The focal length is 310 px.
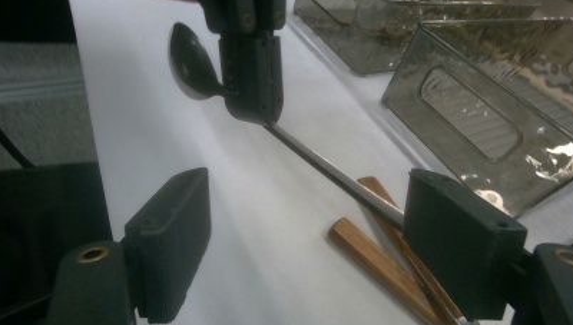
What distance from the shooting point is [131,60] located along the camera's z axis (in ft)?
0.870

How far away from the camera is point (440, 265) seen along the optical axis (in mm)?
84

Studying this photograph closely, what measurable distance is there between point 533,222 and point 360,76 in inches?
7.76

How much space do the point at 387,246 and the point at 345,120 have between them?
0.119 meters

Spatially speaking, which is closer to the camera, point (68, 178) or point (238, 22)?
point (238, 22)

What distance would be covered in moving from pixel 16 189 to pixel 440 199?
37.1 centimetres

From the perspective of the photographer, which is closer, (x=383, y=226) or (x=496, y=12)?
(x=383, y=226)

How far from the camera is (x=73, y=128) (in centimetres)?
108.9

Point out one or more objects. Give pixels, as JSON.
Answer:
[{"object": "spoon", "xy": [194, 65]}]

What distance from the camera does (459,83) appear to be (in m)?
0.229

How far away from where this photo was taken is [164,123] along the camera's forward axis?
0.224 metres

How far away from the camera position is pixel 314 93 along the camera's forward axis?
29.1 cm

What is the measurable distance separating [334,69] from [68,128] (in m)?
1.123

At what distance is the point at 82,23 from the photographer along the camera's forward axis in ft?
0.940

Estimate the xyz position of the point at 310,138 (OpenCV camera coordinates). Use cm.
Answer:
(1.9, -1.9, 24.8)

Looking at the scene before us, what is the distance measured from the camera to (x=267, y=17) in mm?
137

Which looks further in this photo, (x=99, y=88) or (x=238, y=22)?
(x=99, y=88)

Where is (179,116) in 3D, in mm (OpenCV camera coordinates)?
(-80, -35, 233)
